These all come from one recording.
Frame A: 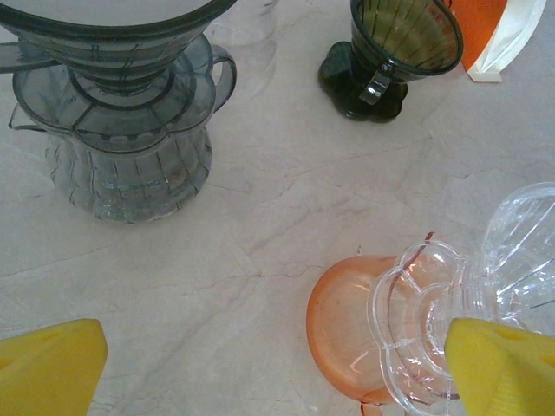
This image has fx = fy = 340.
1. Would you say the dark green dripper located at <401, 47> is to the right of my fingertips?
yes
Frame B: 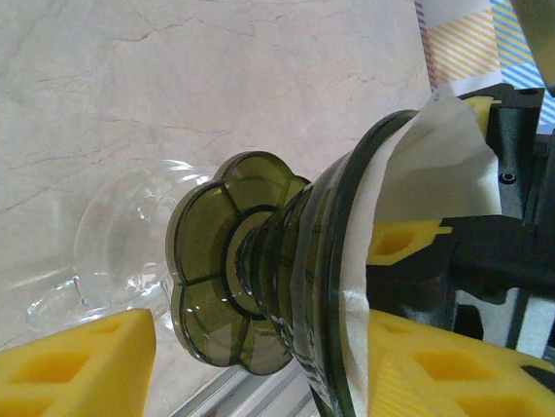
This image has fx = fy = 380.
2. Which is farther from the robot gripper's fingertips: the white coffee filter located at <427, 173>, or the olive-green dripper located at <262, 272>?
the white coffee filter
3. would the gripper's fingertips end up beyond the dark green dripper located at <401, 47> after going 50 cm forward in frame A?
yes
